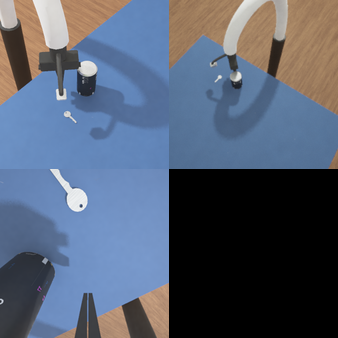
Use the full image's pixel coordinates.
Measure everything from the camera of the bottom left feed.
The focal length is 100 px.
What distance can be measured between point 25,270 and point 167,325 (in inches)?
83.12

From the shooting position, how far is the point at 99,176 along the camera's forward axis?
0.103 meters

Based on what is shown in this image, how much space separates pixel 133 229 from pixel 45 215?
110mm

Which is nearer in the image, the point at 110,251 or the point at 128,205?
the point at 128,205

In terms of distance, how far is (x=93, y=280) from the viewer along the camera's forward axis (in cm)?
17.5

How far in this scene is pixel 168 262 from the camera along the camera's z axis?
148 millimetres

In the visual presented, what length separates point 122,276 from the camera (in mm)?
167

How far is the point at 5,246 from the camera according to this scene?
0.151 m

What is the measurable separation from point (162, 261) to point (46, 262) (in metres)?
0.171

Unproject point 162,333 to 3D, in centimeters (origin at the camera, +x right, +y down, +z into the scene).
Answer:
(123.6, 126.8, 157.4)

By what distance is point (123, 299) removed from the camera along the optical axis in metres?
0.197

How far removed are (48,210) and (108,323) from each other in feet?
5.880

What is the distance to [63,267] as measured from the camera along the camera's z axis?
164mm

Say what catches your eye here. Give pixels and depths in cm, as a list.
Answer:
- key (73,194): 10.9 cm
- can (13,296): 9.3 cm

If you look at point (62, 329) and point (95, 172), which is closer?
point (95, 172)

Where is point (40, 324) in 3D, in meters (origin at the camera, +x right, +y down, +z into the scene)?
(-0.108, 0.176, 0.259)

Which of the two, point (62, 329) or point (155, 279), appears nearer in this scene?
point (155, 279)

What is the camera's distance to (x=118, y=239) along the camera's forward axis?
13.6cm
